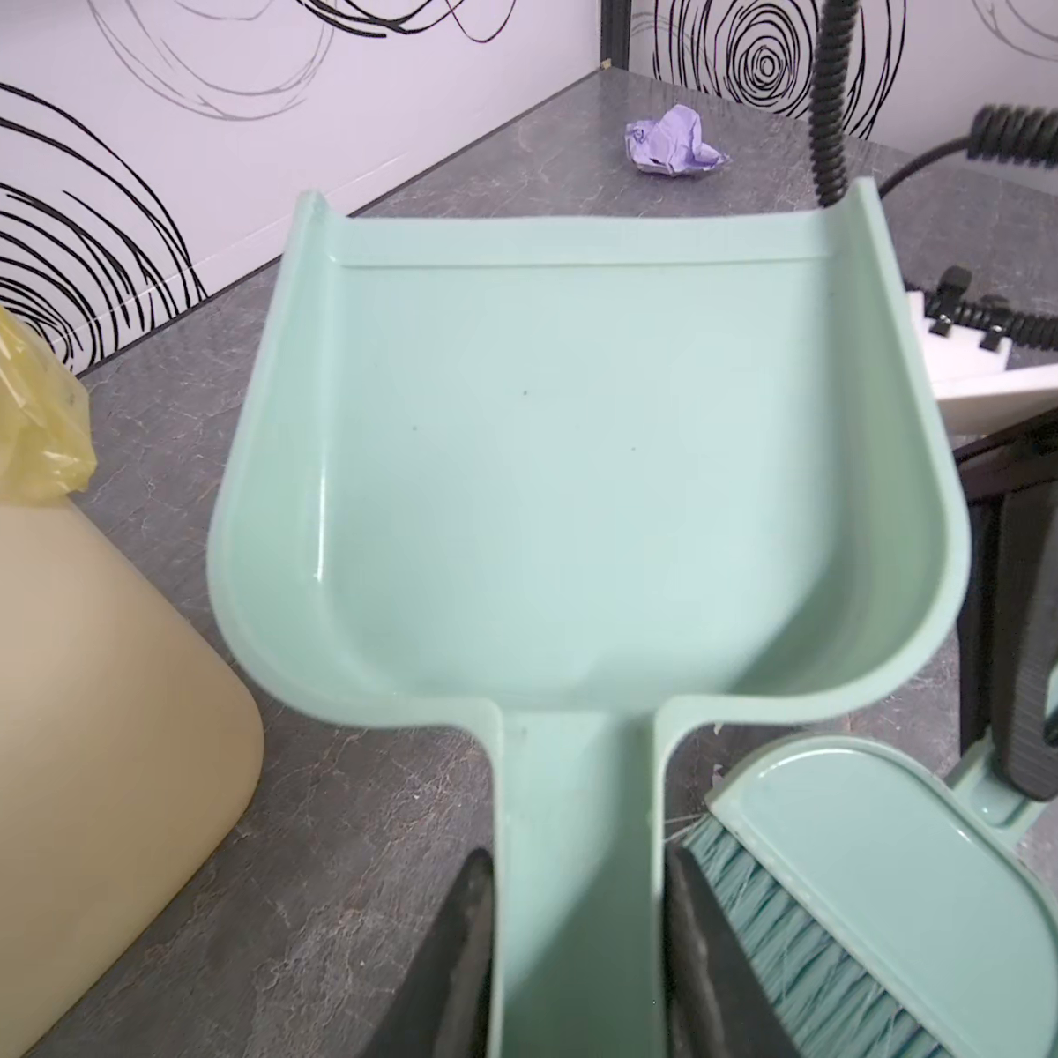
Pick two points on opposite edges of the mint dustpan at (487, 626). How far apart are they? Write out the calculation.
True span ~ 12.2 cm
Edges: (223, 632), (953, 617)
Span in the image = sqrt((953 - 223)**2 + (632 - 617)**2) = 730 px
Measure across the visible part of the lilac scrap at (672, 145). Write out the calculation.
True span ~ 7.2 cm
Edges: (633, 161), (701, 134)
Span in the image = sqrt((701 - 633)**2 + (161 - 134)**2) = 73 px
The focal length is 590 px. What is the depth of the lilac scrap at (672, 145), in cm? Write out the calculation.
Distance from the camera = focal length * true span / span in the image = 590 * 7.2 / 73 = 58.2 cm
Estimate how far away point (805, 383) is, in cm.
14.3
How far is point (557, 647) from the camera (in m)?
0.13
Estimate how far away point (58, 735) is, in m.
0.17
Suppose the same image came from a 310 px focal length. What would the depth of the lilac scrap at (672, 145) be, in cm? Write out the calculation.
Distance from the camera = focal length * true span / span in the image = 310 * 7.2 / 73 = 30.6 cm
